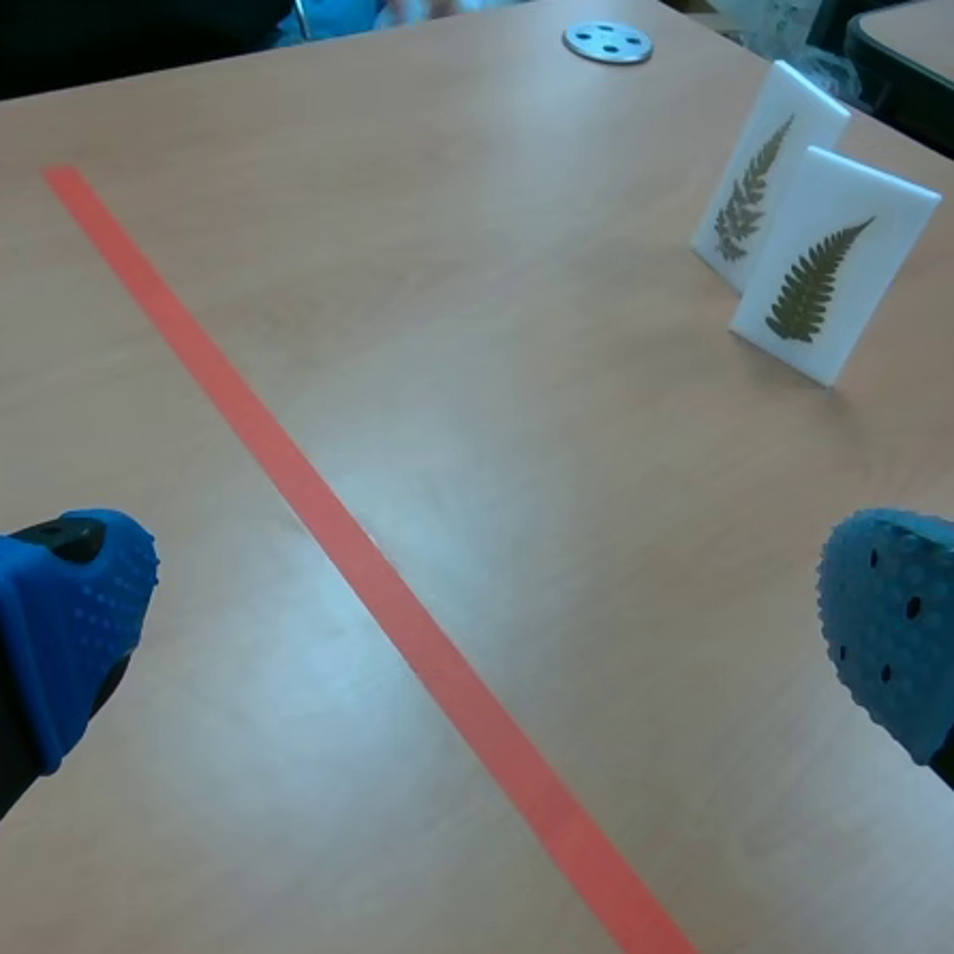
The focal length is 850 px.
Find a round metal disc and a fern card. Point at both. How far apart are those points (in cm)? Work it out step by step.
Round metal disc: pixel (602, 41), depth ≈ 64.4 cm
Fern card: pixel (850, 223), depth ≈ 38.5 cm
Offset in the image plane ≈ 23.6 cm
Depth offset = 64.4 - 38.5 = 25.9 cm
Total distance = √(offset in the image plane² + depth offset²) = √(23.6² + 25.9²) = 35.0 cm
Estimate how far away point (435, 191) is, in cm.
50.0
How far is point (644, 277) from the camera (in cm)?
47.0
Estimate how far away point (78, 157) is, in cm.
48.7
